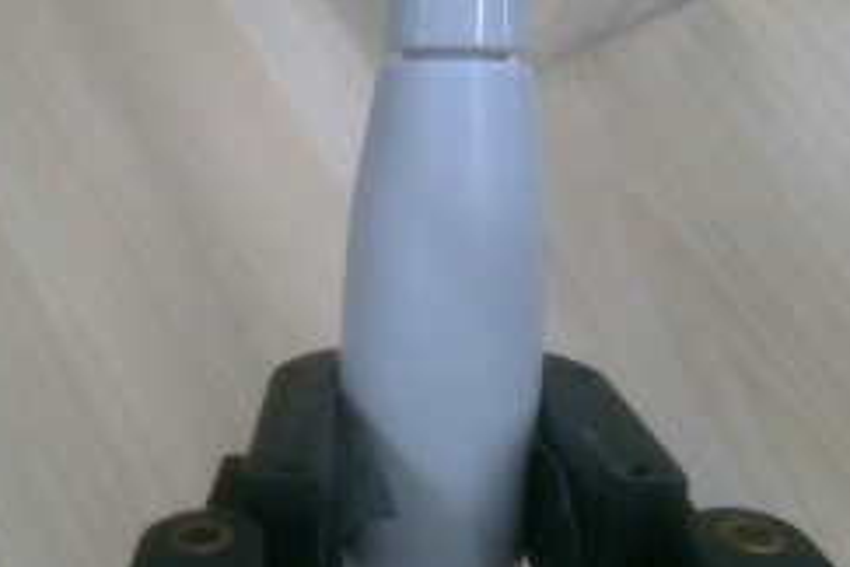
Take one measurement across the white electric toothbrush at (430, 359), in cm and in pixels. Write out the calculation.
Physical size: about 2.4 cm
Endpoints: (341, 355), (540, 365)
Size in the image = sqrt((540 - 341)^2 + (365 - 355)^2) = 199 px
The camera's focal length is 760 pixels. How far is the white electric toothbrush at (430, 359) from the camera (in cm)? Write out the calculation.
Depth = focal length * physical size / size in the image = 760 * 2.4 / 199 = 9.2 cm
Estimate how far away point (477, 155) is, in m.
0.081
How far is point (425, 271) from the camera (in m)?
0.084
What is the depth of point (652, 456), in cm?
7.8
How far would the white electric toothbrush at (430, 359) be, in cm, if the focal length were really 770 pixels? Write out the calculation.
Depth = focal length * physical size / size in the image = 770 * 2.4 / 199 = 9.3 cm
